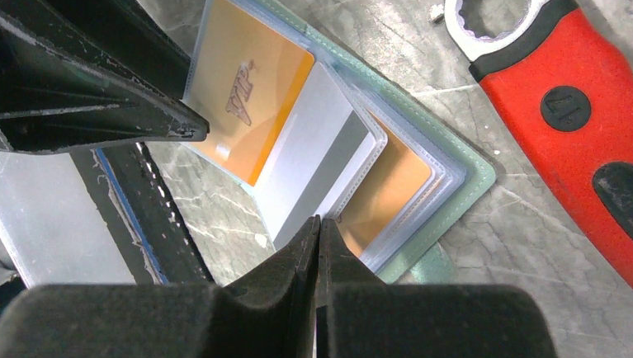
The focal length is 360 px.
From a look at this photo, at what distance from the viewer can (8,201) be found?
53.4 centimetres

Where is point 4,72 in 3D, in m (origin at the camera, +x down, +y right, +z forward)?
(-0.042, -0.121, 0.144)

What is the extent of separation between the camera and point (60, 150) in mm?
164

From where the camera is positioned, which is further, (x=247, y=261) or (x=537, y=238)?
(x=247, y=261)

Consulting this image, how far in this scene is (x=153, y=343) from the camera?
1.21 inches

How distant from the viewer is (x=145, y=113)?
168mm

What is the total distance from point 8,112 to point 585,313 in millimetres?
239

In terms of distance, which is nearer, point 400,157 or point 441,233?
point 400,157

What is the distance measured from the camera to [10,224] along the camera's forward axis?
1.872ft

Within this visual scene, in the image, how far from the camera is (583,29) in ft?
0.319

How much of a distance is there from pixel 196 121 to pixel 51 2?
0.070 metres

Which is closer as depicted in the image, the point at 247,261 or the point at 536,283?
the point at 536,283

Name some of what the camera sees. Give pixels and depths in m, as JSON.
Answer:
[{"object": "red-handled wrench", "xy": [588, 141], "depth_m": 0.102}]

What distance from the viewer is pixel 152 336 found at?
0.031 metres

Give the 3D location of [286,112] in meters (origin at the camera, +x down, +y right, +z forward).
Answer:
(-0.031, -0.014, 0.168)

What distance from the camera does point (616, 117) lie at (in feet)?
0.317

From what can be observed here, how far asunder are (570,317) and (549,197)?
50mm

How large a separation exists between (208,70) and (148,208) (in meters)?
0.165
